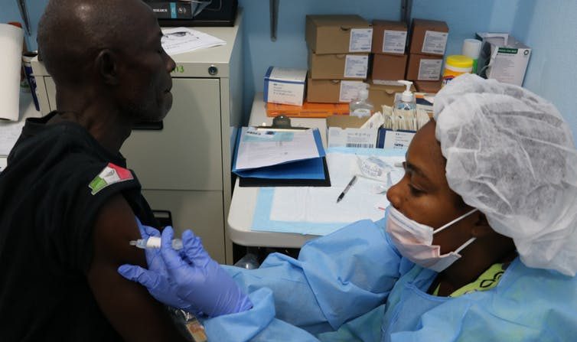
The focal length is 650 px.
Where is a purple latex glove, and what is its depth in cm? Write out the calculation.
Location: (201, 277)
Edge pixels: (161, 234), (235, 312)
Size in pixels = sqrt((235 - 161)^2 + (312 - 234)^2) = 108 px
Physical size: about 18.3 cm
Distance from the camera = focal length * physical size / size in pixels = 650 * 18.3 / 108 = 110.1 cm
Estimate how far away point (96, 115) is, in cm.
112.9
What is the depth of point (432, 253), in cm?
108.9
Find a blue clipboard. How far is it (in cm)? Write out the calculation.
Location: (287, 170)
Edge pixels: (233, 172), (327, 167)
Size in pixels = sqrt((327 - 233)^2 + (172 - 167)^2) = 94 px
Physical size: about 22.1 cm
Distance from the camera = focal length * physical size / size in pixels = 650 * 22.1 / 94 = 152.8 cm
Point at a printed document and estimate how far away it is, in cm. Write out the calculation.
Location: (274, 148)
Edge pixels: (238, 151), (316, 144)
Size in pixels = sqrt((316 - 238)^2 + (151 - 144)^2) = 78 px
Physical size: about 19.2 cm
Distance from the camera = focal length * physical size / size in pixels = 650 * 19.2 / 78 = 160.0 cm
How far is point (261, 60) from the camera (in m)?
1.98
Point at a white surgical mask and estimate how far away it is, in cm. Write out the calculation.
Location: (422, 241)
Edge pixels: (386, 224), (459, 258)
Size in pixels = sqrt((459 - 386)^2 + (258 - 224)^2) = 81 px
Physical size: about 13.6 cm
Distance from the camera = focal length * physical size / size in pixels = 650 * 13.6 / 81 = 109.1 cm
